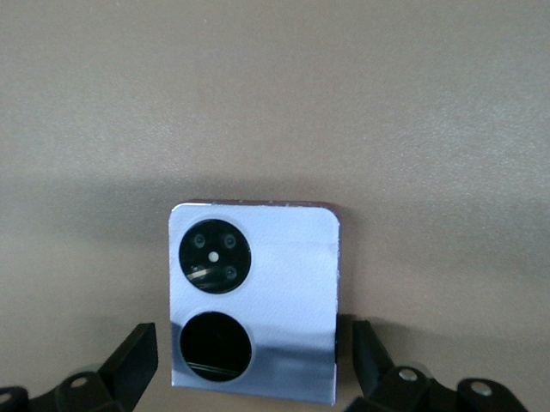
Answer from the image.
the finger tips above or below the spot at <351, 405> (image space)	above
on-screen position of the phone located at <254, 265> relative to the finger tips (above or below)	above
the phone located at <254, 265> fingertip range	4 cm
